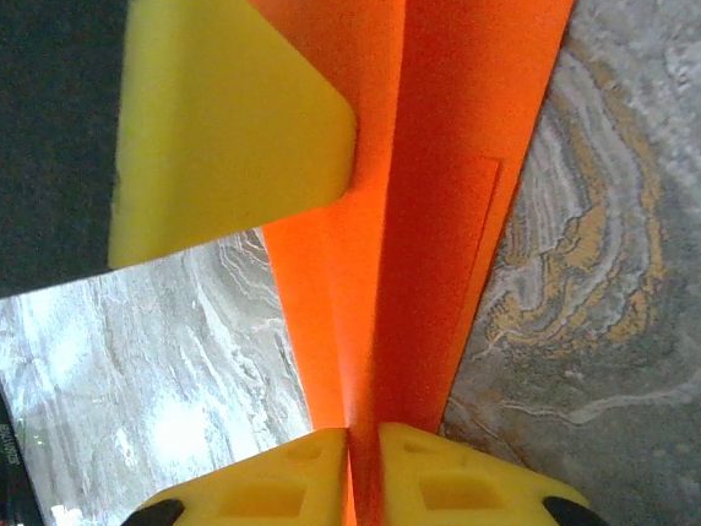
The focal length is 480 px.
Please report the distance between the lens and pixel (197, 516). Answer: 6.0 centimetres
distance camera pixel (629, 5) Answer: 6.7 centimetres
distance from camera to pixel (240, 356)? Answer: 13.9 centimetres
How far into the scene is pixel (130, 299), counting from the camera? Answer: 19.7 centimetres
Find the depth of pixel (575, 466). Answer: 7.4 centimetres
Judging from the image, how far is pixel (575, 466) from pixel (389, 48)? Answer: 7.8 centimetres
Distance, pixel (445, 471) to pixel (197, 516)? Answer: 3.5 centimetres
